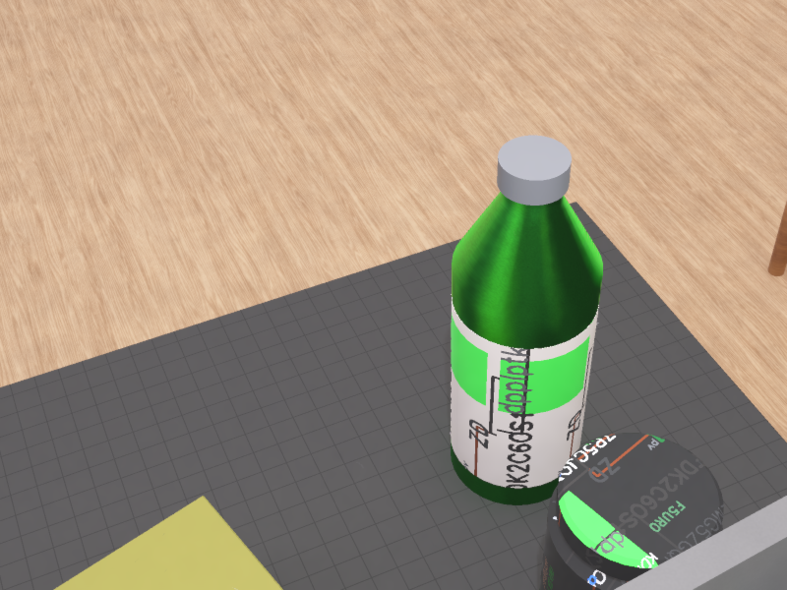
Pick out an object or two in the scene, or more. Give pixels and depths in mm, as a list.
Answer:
- bottle (522,329): 494 mm

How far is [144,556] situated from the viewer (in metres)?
0.497

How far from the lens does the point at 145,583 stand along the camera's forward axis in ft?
1.600

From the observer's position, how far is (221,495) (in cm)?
59.5

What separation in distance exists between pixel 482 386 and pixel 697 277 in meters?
1.554

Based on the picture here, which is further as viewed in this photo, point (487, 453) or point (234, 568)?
point (487, 453)

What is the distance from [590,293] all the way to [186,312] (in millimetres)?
1550

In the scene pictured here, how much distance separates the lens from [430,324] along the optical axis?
678mm

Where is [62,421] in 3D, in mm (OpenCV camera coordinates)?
(-182, 70, 634)

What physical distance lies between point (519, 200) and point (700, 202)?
176.2 centimetres

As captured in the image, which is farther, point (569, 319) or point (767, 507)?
point (569, 319)

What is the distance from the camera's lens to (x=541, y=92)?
2411mm

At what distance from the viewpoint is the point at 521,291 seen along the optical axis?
48.6 centimetres

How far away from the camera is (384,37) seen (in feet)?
8.464

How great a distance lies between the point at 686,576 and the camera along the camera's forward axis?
0.999 feet

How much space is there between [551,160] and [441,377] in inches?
8.24

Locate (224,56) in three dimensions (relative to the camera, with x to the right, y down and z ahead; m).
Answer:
(-0.373, -0.528, 2.546)

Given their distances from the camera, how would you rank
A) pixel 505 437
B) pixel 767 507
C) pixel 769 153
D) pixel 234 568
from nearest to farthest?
pixel 767 507 → pixel 234 568 → pixel 505 437 → pixel 769 153
